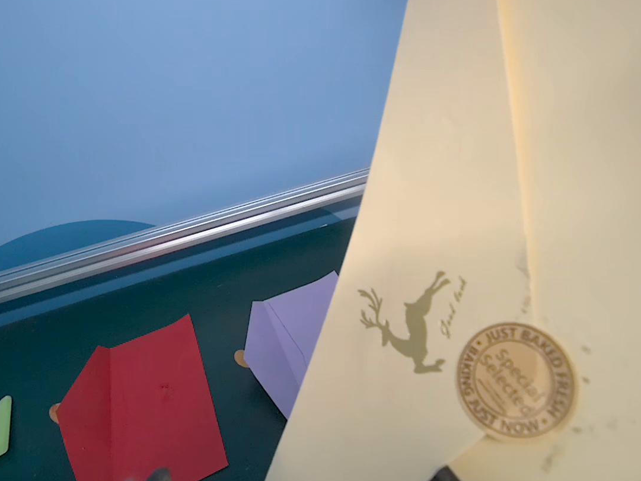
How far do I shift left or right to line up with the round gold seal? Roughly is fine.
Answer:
54 mm to the right, roughly.
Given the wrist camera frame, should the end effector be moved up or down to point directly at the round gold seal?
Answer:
Head up to aim at the round gold seal.
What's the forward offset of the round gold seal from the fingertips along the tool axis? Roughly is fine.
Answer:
14 mm or so.
